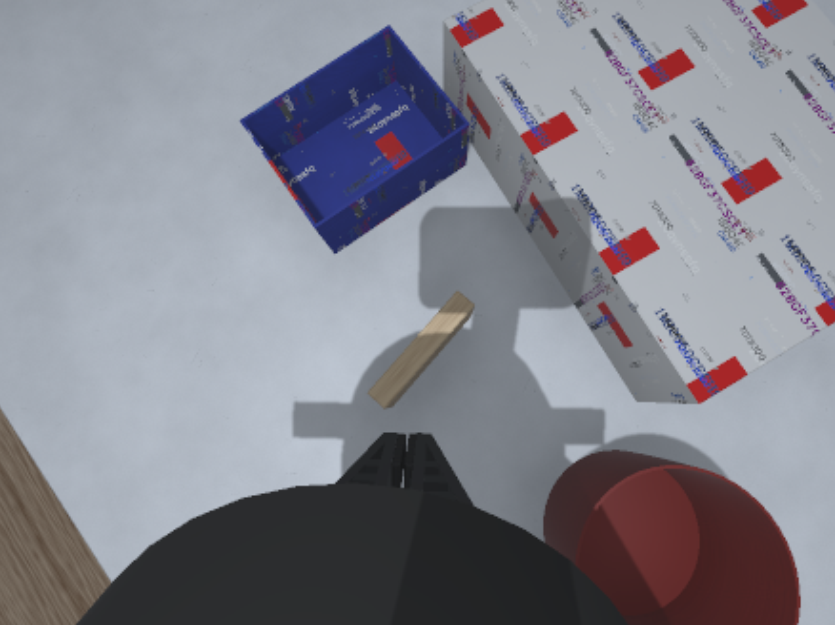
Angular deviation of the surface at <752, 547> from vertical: 1 deg
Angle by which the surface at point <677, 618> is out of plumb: 2 deg
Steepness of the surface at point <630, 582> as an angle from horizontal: 0 deg
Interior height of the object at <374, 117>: 5.3 centimetres
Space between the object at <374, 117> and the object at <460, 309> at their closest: 7.7 centimetres
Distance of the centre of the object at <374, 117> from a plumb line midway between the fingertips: 18.2 centimetres
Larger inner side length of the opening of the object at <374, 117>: 10.9 centimetres
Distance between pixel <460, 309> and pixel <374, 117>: 16.8 centimetres
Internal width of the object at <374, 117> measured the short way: 8.2 centimetres
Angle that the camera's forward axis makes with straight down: 10 deg
